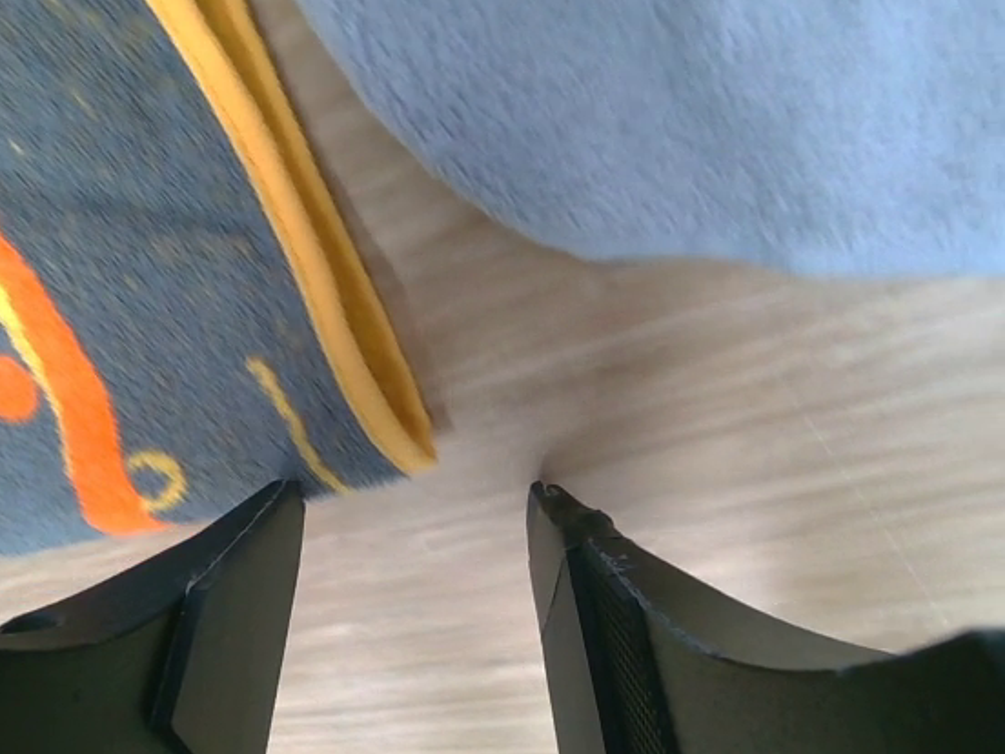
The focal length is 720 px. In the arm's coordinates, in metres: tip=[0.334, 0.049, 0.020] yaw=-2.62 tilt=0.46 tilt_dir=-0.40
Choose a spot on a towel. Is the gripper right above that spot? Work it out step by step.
Towel: pixel (805, 124)
Going straight down, the gripper lands at: (425, 475)
Error right in the image ≈ 0.058 m
Error up in the image ≈ 0.075 m
Image right, in the arm's axes = (cos(yaw), sin(yaw)) = (cos(-2.62), sin(-2.62)) = (-0.867, -0.498)
Image up, in the arm's axes = (-sin(yaw), cos(yaw)) = (0.498, -0.867)
Move = error right · image right + error up · image up = 0.058 · (-0.867, -0.498) + 0.075 · (0.498, -0.867) = (-0.013, -0.094) m
Target = tip + move = (0.334, 0.049) + (-0.013, -0.094) = (0.321, -0.045) m
Distance to move = √((-0.013)² + (-0.094)²) = 0.095 m
Lined up (within 0.02 m)? 0.095 ≥ 0.02, so no
